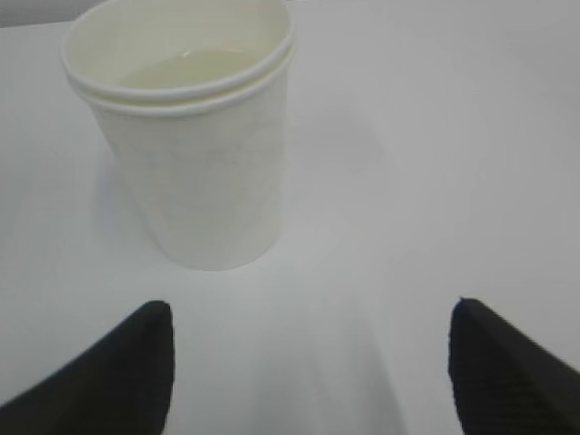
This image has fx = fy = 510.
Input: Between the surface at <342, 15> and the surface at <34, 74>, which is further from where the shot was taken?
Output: the surface at <342, 15>
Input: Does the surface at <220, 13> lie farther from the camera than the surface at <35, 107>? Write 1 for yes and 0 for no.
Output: 0
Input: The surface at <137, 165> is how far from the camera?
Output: 6.2 in
